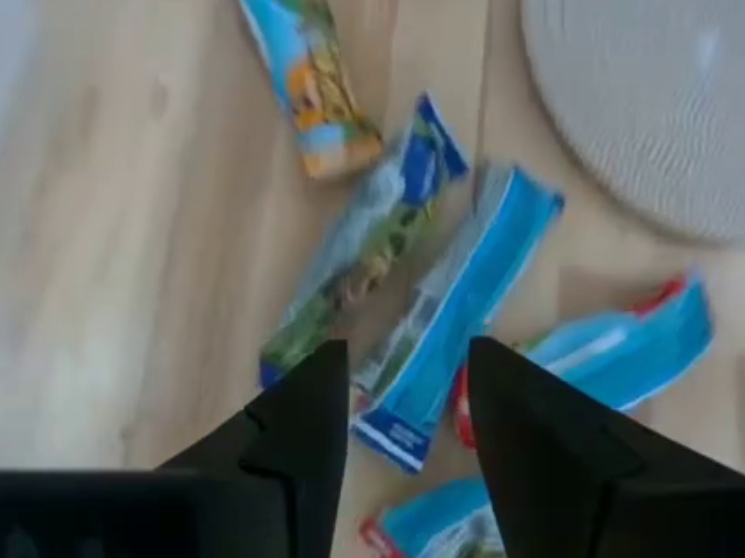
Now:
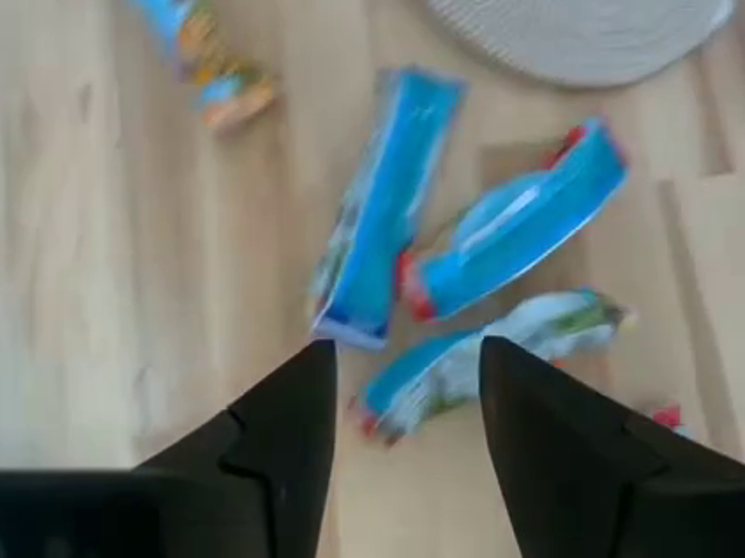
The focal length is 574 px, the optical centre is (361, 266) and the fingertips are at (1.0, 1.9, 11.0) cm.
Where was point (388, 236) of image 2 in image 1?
[459, 343]
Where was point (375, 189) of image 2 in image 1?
[459, 285]
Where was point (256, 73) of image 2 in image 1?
[365, 129]
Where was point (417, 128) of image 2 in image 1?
[512, 231]
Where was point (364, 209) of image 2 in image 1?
[443, 307]
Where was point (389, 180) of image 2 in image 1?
[474, 279]
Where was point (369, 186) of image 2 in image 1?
[455, 279]
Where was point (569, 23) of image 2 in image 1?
[682, 165]
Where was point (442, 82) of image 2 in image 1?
[545, 190]
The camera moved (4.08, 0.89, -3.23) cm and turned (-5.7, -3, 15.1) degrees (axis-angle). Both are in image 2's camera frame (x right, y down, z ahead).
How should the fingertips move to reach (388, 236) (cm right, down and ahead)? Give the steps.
Match in image 1: (459, 343)
Lens distortion: small
Without the rotation = (459, 343) rotated by (5.7, 3, -15.1) degrees = (499, 254)
Disparity in x = 499 - 388 = 111 px
Pixels from centre = 499 - 361 = 138 px
Depth = (focal length * move right - pixels from centre * move ahead) / disparity = (574 * 4.08 - 138 * (-3.23)) / 111 = (2341.92 - (-445.74)) / 111 = 2787.66 / 111 = 25.1 cm
Right of the camera = (x - centre x) * depth / focal length = (388 - 361) * 25.1 / 574 = 1.2 cm
Down from the camera = (y - centre y) * depth / focal length = (236 - 266) * 25.1 / 574 = -1.3 cm
From the fingertips = (right, down, depth) - fingertips = (1.2, -1.3, 25.1) - (1.0, 1.9, 11.0) = (0.2, -3.2, 14.1) cm
Between the fingers? no
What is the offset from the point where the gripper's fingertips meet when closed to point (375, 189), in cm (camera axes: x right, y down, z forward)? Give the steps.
Match in image 1: (459, 285)
Lens distortion: small
Without the rotation = (459, 285) rotated by (5.7, 3, -15.1) degrees = (484, 198)
Disparity in x = 484 - 375 = 109 px
Pixels from centre = 484 - 361 = 123 px
Depth = (focal length * move right - pixels from centre * move ahead) / disparity = (574 * 4.08 - 123 * (-3.23)) / 109 = (2341.92 - (-397.29)) / 109 = 2739.21 / 109 = 25.1 cm
Right of the camera = (x - centre x) * depth / focal length = (375 - 361) * 25.1 / 574 = 0.6 cm
Down from the camera = (y - centre y) * depth / focal length = (189 - 266) * 25.1 / 574 = -3.4 cm
From the fingertips = (right, down, depth) - fingertips = (0.6, -3.4, 25.1) - (1.0, 1.9, 11.0) = (-0.4, -5.3, 14.1) cm
Between the fingers? no
